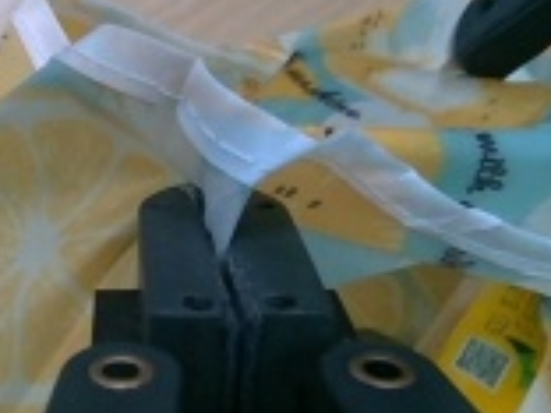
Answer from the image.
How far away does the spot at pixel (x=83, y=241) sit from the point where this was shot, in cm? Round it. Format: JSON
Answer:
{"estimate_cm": 14}
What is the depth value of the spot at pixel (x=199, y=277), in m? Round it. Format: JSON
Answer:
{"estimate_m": 0.09}
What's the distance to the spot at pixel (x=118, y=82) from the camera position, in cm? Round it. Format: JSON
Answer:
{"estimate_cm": 12}
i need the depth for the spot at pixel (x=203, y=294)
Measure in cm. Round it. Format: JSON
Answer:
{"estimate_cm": 8}
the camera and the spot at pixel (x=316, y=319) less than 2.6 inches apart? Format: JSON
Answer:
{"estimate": false}
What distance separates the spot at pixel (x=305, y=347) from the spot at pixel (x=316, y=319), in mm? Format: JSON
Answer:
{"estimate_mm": 3}
